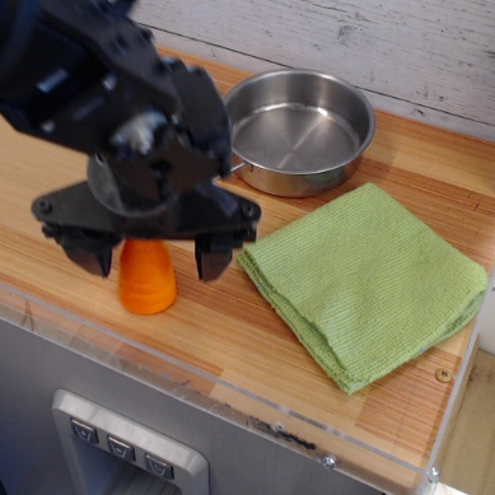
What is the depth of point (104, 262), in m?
0.39
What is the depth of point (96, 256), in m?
0.36
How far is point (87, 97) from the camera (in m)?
0.21
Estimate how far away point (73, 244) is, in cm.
35.3
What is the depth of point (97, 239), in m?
0.36
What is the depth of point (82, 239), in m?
0.35
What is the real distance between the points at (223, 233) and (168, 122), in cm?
12.5
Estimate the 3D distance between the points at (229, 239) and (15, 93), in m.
0.17
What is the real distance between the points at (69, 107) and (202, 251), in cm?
16.0
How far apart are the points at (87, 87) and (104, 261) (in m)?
0.20
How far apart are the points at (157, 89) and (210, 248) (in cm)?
14.3
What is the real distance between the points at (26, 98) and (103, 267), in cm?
19.3
